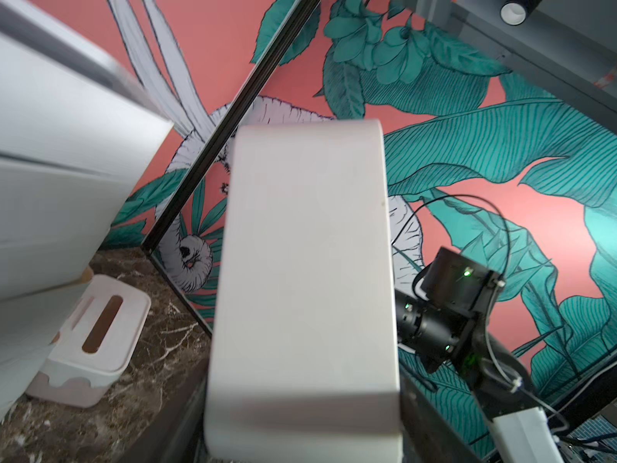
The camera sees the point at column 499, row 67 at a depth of 56.7 centimetres.
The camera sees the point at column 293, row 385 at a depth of 7.4 centimetres.
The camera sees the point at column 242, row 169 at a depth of 8.9 centimetres.
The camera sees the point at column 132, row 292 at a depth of 53.1 centimetres.
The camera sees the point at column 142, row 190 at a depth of 70.1 centimetres.
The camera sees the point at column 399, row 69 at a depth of 62.9 centimetres.
